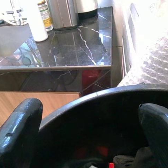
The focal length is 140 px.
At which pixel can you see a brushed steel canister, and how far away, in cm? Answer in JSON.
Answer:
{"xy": [62, 14], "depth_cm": 57.8}

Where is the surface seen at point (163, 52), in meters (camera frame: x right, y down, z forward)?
(0.086, -0.034, 0.157)

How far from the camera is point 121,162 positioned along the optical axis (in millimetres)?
239

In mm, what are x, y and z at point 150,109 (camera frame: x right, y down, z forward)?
(41, 15, 88)

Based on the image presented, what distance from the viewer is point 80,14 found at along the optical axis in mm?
649

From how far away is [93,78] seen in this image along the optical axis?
1.287 feet

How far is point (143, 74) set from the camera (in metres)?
0.187

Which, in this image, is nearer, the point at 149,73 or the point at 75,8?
the point at 149,73

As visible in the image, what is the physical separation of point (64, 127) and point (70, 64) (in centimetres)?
24.8

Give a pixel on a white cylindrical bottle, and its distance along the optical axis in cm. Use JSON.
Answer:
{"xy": [36, 24], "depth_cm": 52.8}

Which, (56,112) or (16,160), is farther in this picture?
(56,112)

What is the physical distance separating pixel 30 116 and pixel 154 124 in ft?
0.230

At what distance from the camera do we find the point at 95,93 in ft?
0.573

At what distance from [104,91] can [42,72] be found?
0.957ft

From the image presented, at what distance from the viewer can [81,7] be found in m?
0.617

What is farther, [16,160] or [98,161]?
[98,161]

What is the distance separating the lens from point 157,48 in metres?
0.164

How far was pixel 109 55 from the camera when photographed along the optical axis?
0.398 m

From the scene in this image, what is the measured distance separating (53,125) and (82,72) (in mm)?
244
